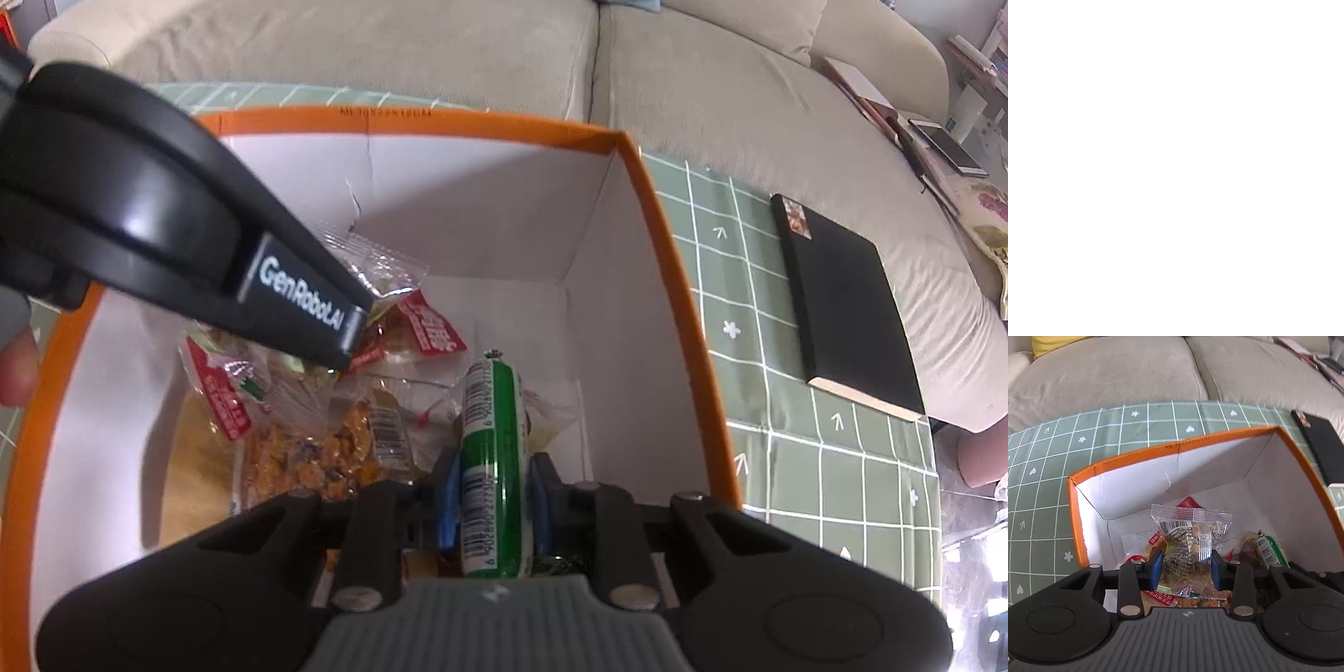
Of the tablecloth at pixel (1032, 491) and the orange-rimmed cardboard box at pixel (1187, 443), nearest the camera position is the orange-rimmed cardboard box.
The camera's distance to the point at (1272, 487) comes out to 0.222 meters.
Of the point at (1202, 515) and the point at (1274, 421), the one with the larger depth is the point at (1274, 421).
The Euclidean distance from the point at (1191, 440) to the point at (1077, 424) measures 0.274 meters.
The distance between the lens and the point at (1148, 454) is 0.151 meters.
